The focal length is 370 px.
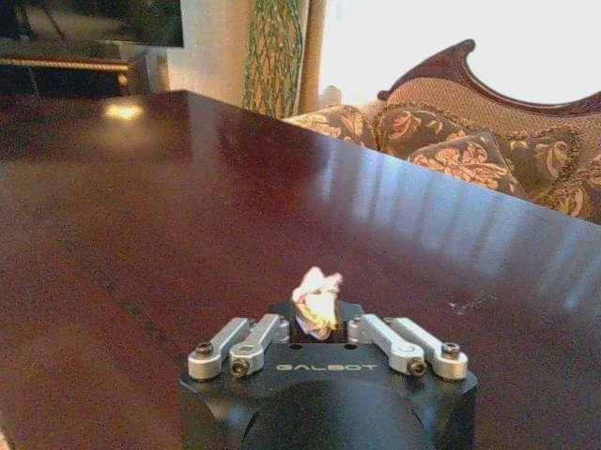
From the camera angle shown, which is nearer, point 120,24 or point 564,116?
point 564,116

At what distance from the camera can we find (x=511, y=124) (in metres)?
1.329

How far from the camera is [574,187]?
1.116 meters

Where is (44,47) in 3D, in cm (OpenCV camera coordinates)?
(-136.7, -97.3, 196.9)

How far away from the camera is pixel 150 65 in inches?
92.59

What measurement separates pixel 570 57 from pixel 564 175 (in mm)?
449

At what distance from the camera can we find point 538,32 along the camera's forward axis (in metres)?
1.308

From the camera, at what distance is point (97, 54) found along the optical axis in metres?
2.045

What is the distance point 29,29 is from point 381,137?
190.8 cm

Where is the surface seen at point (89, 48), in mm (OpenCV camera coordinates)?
(-1164, -1004, 2041)

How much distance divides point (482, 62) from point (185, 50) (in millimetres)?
1756

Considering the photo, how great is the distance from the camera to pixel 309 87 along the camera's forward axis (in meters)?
2.547

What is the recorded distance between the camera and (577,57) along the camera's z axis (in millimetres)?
1265

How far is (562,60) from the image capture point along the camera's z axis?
129.1 centimetres

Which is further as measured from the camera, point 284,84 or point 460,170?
point 284,84

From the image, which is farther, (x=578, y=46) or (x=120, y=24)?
(x=120, y=24)

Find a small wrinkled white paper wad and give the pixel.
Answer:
(318, 302)

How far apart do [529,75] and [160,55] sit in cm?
203.5
